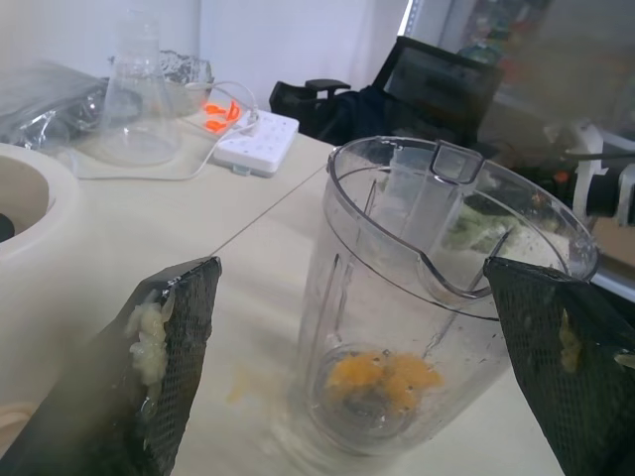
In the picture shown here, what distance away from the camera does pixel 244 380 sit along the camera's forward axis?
27.5 centimetres

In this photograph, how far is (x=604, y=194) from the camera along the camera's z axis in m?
0.331

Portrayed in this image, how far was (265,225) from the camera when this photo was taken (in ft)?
1.417

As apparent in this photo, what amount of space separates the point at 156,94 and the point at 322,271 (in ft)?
1.370

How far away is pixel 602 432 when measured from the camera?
5.9 centimetres

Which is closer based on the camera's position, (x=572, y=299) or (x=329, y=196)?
(x=572, y=299)

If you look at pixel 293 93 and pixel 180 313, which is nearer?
pixel 180 313

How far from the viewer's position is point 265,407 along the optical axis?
26.3 cm

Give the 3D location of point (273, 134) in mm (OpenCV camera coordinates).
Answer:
(-62, -154, 572)

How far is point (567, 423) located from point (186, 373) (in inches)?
2.68

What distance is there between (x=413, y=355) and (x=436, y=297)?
0.138ft

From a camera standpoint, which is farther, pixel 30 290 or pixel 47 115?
pixel 47 115

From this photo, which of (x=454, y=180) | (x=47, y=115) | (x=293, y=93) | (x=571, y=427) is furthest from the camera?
(x=293, y=93)

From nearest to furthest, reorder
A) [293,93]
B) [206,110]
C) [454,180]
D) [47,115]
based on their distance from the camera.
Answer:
[454,180] → [47,115] → [206,110] → [293,93]

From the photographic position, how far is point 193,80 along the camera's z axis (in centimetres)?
66.1

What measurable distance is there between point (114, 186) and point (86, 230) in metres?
0.286

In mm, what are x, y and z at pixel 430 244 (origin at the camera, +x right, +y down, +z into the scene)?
(74, 3, 253)

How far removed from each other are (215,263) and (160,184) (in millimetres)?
390

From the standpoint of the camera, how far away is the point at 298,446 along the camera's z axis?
0.246 metres

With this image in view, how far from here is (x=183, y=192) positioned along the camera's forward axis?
1.456ft

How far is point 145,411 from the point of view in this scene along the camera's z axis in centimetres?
5.8

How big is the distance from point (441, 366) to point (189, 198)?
35.1cm

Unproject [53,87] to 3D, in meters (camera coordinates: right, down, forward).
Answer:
(-0.323, -0.188, 0.476)
